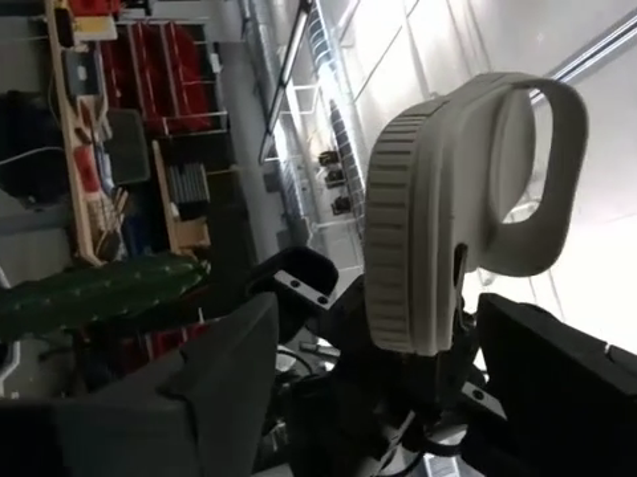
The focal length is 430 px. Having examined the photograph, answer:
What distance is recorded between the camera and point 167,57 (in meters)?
5.117

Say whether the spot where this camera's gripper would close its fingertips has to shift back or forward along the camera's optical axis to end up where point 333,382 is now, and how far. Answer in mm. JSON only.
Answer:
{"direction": "forward", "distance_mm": 129}

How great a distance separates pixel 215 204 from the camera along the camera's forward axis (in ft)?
16.885

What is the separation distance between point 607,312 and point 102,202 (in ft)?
8.864

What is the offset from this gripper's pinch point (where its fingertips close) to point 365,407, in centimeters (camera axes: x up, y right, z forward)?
(-7.3, 1.0, 12.4)

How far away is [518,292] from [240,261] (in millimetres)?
3248

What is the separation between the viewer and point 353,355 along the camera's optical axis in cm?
23.3

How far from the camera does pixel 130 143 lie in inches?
112.87

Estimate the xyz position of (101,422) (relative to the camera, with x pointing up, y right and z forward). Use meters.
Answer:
(-0.018, -0.021, 0.042)

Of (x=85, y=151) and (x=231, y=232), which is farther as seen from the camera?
(x=231, y=232)

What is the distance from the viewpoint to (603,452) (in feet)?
0.200

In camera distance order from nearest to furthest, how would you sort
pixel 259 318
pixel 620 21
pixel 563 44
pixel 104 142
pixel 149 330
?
pixel 259 318, pixel 620 21, pixel 563 44, pixel 104 142, pixel 149 330

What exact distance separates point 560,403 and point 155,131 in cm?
540.3

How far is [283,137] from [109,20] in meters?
3.103

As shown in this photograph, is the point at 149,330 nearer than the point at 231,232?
Yes

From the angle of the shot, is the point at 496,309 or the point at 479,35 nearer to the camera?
the point at 496,309

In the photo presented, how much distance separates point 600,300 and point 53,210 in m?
3.089

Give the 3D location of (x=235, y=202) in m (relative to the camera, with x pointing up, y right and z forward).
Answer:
(0.441, -0.994, 5.269)

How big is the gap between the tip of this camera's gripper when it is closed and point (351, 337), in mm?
127

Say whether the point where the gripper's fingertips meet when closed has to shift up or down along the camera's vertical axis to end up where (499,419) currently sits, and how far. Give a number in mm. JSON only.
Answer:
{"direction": "down", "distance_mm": 78}

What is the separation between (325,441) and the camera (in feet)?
0.865

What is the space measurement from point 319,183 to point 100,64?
316.6cm

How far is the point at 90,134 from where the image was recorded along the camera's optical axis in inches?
90.26

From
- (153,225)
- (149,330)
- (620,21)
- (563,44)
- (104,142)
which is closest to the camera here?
(620,21)

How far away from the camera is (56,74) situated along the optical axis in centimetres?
202.8

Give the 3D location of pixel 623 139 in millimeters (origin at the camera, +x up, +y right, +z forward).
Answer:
(501, 1542, 2079)

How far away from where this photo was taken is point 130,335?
12.312 feet
